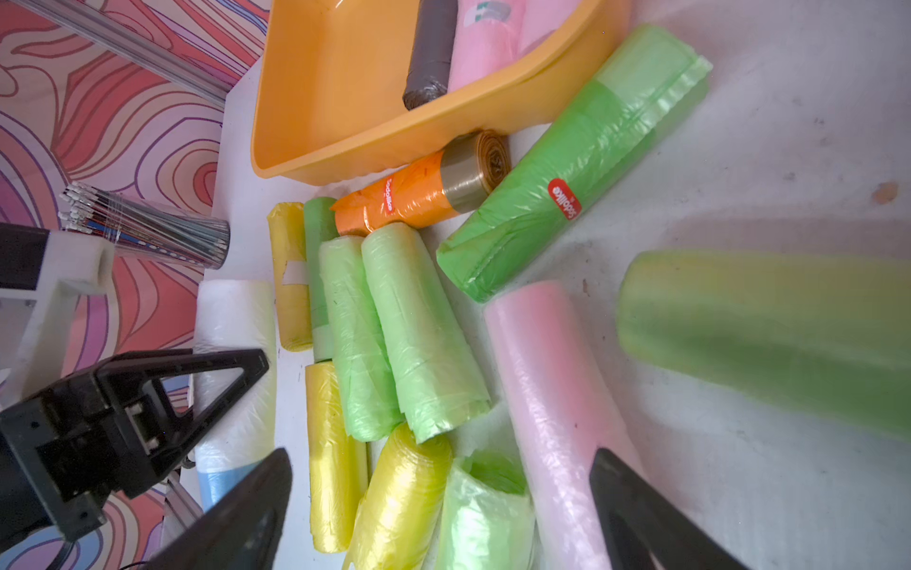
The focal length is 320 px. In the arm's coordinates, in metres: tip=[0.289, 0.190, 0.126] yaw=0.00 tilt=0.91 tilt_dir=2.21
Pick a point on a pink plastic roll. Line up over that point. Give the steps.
Pink plastic roll: pixel (556, 395)
Going straight down, the gripper lands at: (535, 429)
Error right in the picture ≈ 0.011 m
Error up in the picture ≈ 0.014 m
Picture right, in the arm's axes = (cos(yaw), sin(yaw)) = (cos(0.00), sin(0.00)) = (1.000, 0.000)
Picture up, in the arm's axes = (-sin(yaw), cos(yaw)) = (0.000, 1.000)
Move = error right × picture right + error up × picture up = 0.011 × (1.000, 0.000) + 0.014 × (0.000, 1.000) = (0.011, 0.014) m
Target = tip + move = (0.289, 0.190) + (0.011, 0.014) = (0.300, 0.204) m
Length of the move = √(0.011² + 0.014²) = 0.018 m
Lined up already (within 0.02 m)? 0.018 < 0.02, so yes
